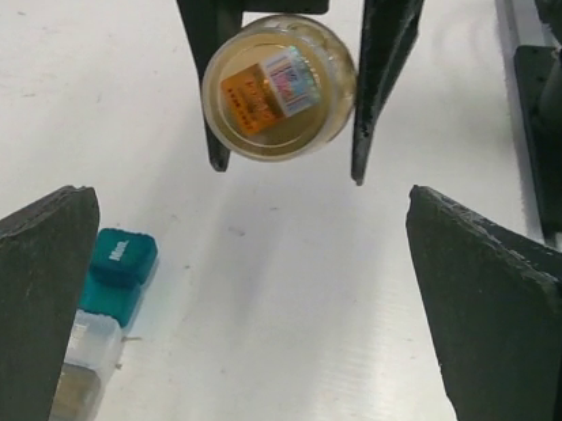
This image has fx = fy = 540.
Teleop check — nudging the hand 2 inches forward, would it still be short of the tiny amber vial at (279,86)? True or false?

false

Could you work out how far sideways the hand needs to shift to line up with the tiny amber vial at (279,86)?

0.3 inches right

